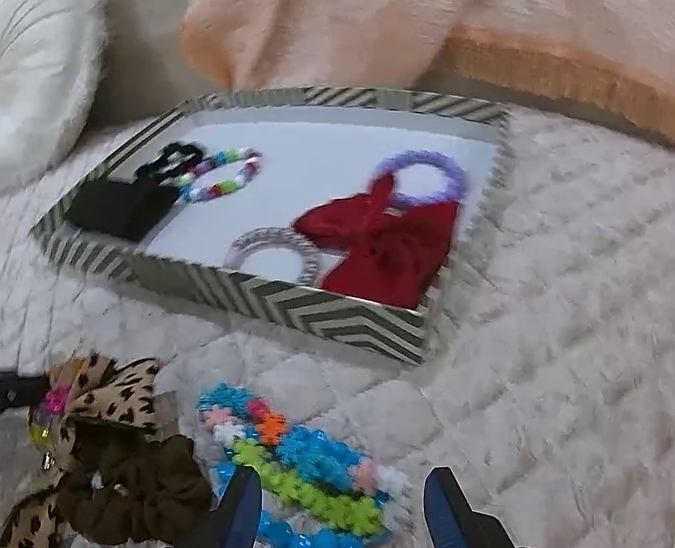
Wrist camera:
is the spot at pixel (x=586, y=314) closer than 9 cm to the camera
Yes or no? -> no
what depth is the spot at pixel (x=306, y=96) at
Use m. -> 0.364
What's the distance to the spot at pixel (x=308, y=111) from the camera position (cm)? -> 37.4
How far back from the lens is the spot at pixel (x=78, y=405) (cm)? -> 15.3
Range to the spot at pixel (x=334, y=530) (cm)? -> 12.6
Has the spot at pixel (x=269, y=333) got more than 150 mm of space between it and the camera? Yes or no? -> yes
